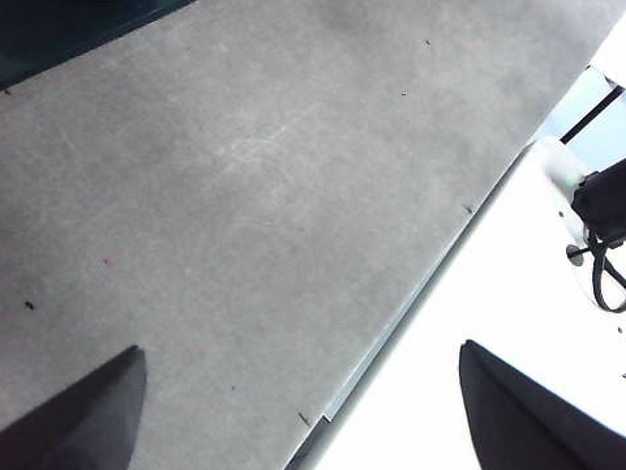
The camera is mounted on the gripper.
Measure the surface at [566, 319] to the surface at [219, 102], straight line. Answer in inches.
12.3 inches
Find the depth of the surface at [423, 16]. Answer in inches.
21.1 inches
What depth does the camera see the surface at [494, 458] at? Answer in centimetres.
10.5 centimetres
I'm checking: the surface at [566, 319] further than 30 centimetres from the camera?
Yes
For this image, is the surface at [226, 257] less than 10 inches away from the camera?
No
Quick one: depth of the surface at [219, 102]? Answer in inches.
15.5 inches
